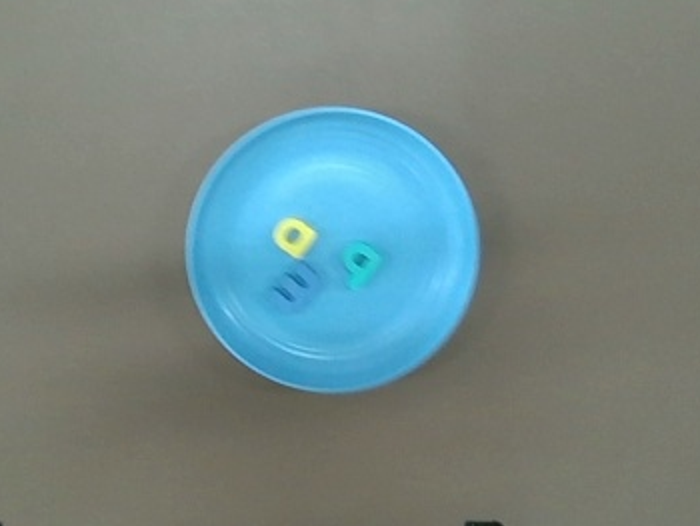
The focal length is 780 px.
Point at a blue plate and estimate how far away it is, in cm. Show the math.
Position in the image: (331, 229)
Edge pixels: (187, 250), (479, 250)
Span in the image = 479 - 187 = 292 px
Actual span ≈ 19.7 cm
Distance from the camera = focal length * actual span / span in the image = 780 * 19.7 / 292 = 52.6 cm
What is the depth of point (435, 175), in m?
0.524
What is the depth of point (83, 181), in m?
0.543
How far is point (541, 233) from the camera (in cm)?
54.9
